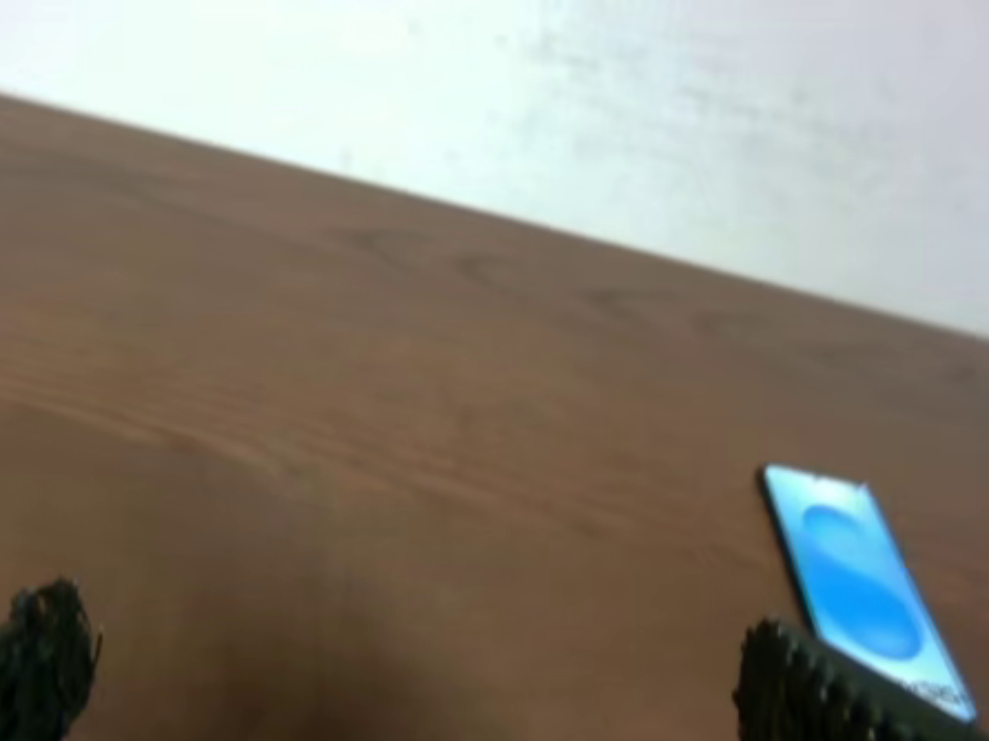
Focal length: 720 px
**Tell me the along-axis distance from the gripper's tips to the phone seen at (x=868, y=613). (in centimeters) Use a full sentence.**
The axial distance from the jaws to the phone seen at (x=868, y=613) is 22.0 cm.

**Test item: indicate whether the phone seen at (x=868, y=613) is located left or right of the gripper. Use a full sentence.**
The lateral correction needed for the phone seen at (x=868, y=613) is to the right.

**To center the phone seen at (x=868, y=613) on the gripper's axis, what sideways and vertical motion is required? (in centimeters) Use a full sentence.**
To line the gripper up with the phone seen at (x=868, y=613) in its own frame, it should move 24.2 cm right and 19.7 cm down.

